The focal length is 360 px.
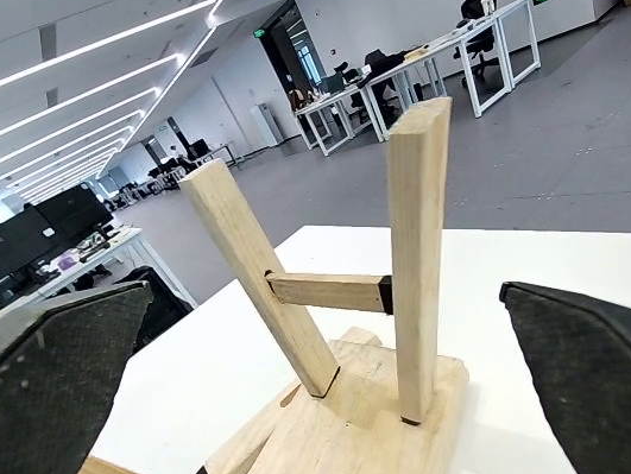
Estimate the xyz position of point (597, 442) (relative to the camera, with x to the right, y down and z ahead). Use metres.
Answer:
(0.050, 0.036, 0.059)

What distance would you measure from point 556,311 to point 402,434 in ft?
0.68

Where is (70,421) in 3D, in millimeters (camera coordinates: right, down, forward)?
(-46, 34, 66)

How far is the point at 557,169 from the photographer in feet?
6.20

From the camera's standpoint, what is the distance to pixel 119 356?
8.5 cm

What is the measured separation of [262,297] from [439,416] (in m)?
0.15

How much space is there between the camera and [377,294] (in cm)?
20.9

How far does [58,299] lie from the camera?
74 mm

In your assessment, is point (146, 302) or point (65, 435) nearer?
point (65, 435)

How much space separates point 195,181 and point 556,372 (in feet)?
0.69

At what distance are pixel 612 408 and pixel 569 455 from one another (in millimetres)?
23

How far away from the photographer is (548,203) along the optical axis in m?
1.68

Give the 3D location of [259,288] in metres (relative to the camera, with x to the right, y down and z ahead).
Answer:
(-0.040, 0.037, 0.256)

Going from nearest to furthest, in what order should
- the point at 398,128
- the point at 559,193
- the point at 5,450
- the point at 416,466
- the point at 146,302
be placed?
the point at 5,450 < the point at 146,302 < the point at 398,128 < the point at 416,466 < the point at 559,193

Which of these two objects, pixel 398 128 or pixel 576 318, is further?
pixel 398 128

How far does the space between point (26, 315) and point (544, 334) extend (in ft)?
0.34

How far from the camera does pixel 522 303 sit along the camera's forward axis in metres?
0.09

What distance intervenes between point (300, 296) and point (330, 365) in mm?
100

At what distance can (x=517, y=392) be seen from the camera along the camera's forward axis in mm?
251

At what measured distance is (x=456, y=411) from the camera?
0.25 metres

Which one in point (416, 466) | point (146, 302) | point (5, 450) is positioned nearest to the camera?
point (5, 450)

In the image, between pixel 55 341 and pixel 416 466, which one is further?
pixel 416 466

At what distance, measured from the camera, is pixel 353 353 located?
33.3 centimetres
